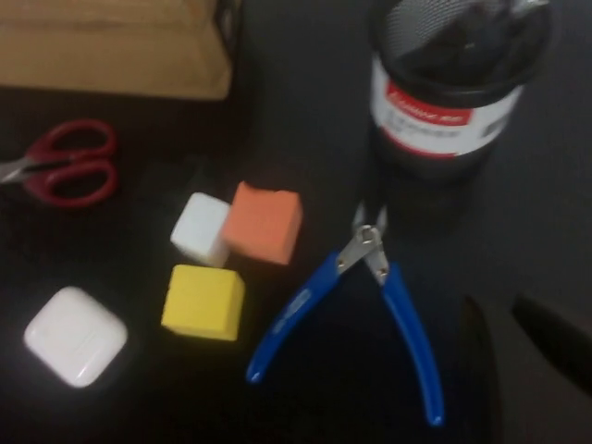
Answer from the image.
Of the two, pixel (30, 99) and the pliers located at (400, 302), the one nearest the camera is the pliers located at (400, 302).
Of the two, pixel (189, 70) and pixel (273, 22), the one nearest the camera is pixel (189, 70).
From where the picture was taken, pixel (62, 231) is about 36.3 cm away.
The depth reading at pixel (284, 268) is 34.0 cm.
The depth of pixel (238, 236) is 31.5 cm.
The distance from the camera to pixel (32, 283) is 35.1 cm.
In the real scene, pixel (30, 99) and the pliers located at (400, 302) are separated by 29.9 cm, point to point.
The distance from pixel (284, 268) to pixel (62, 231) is 14.7 cm.
